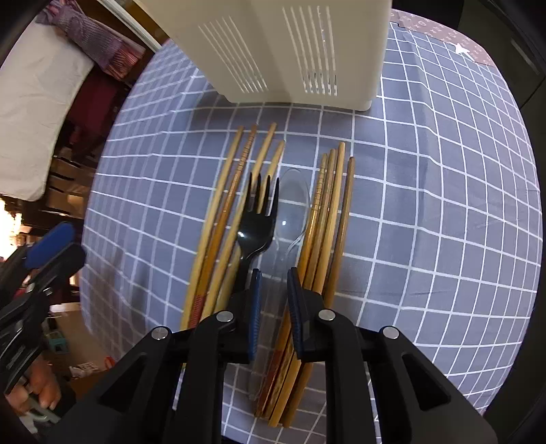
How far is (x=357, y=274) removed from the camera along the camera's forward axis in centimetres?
15.0

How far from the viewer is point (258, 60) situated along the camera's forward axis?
0.102m

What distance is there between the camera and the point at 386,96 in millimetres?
158

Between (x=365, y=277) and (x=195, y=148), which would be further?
(x=195, y=148)

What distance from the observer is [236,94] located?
0.486ft

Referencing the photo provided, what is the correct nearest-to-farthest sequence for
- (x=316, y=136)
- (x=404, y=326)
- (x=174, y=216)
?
(x=404, y=326) < (x=316, y=136) < (x=174, y=216)

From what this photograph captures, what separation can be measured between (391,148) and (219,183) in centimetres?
15.9

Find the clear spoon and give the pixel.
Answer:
[289,212]

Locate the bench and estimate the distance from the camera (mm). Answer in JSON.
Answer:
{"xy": [426, 204], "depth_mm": 140}

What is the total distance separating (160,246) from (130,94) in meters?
0.314

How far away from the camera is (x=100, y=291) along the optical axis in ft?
0.731

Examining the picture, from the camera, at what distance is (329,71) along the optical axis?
0.322 ft

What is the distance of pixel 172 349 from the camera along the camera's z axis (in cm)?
6.3

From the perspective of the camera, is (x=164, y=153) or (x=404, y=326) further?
(x=164, y=153)

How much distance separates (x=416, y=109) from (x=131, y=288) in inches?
14.64

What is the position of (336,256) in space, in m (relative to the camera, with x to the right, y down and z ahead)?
(0.049, 0.024, 0.152)

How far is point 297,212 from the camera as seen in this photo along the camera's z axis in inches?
6.59

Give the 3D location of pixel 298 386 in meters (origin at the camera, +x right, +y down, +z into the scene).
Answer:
(0.023, 0.137, 0.140)

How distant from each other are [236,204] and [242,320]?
0.391ft
